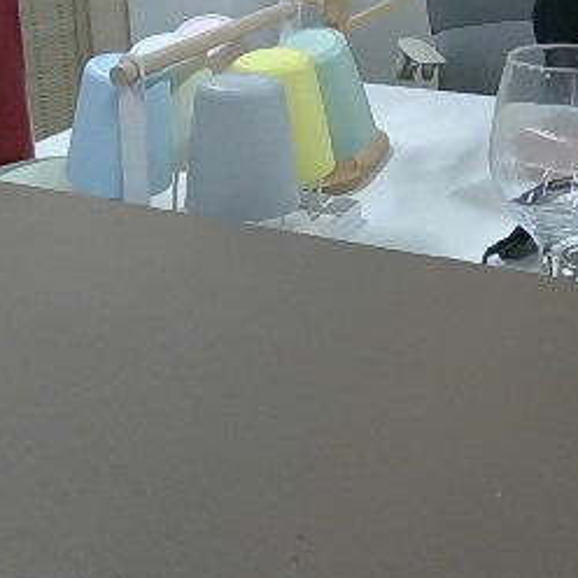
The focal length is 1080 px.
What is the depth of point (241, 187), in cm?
68.1
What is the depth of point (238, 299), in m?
0.525
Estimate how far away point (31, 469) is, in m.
0.395
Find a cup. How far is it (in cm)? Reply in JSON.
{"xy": [238, 180], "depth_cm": 68.0}
